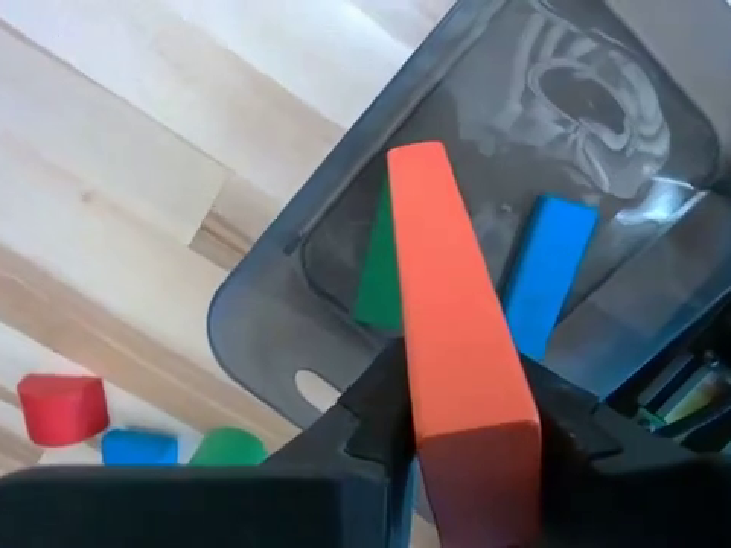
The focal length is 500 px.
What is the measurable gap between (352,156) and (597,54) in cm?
11.2

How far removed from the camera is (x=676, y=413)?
0.23 metres

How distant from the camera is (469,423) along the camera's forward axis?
0.07 meters

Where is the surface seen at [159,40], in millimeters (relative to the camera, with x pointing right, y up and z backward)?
(-86, 98, -214)

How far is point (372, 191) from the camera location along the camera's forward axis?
0.736ft

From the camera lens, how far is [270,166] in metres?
0.23

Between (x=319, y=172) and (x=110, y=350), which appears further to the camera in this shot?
(x=110, y=350)

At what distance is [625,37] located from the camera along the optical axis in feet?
0.64

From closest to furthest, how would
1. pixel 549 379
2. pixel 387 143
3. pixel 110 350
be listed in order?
pixel 549 379 < pixel 387 143 < pixel 110 350

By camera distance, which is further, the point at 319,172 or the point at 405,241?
the point at 319,172

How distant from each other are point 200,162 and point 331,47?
0.08 metres

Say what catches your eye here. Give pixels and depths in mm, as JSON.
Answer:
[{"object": "green block", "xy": [372, 282], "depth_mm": 218}, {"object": "orange-red bar", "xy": [448, 289], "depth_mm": 92}, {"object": "blue block", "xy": [550, 265], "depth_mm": 209}]

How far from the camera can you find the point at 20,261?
0.25m

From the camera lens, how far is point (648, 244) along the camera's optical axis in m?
0.22

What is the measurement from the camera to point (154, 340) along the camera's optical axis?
258mm

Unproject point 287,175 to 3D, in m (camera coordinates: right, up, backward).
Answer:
(-0.035, 0.044, -0.227)

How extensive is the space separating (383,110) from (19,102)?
16.0 centimetres
